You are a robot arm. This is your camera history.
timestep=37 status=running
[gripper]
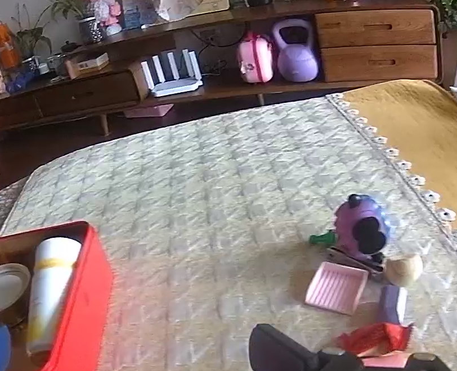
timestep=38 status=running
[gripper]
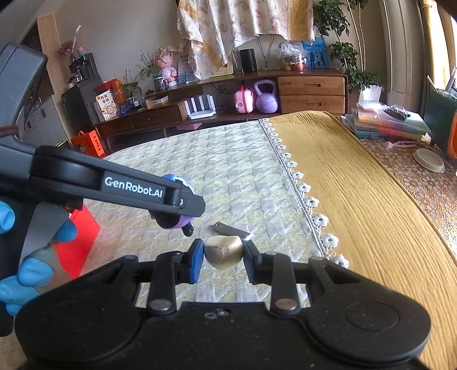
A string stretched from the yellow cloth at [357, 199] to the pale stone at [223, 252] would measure 0.2 m.
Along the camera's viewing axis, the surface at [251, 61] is 1.5 m out.
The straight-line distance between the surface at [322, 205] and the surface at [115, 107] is 2.4 m.
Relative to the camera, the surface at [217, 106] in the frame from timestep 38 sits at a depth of 1.8 m.
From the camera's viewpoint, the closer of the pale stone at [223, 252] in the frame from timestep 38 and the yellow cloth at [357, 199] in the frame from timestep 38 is the pale stone.
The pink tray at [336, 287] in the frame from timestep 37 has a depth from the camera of 0.3 m.
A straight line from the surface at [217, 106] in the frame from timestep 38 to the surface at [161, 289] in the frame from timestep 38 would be 2.0 m long.
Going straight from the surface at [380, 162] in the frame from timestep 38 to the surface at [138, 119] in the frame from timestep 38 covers 2.0 m.
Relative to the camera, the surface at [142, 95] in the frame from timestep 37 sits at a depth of 1.9 m.
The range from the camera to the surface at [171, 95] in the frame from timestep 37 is 1.9 m.
